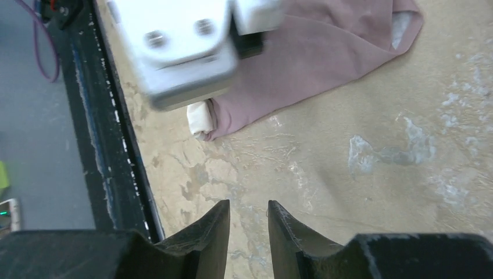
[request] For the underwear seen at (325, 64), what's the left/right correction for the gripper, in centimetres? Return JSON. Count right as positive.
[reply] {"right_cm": 6.6}
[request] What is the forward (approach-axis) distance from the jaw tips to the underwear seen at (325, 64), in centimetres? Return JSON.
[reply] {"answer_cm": 11.3}
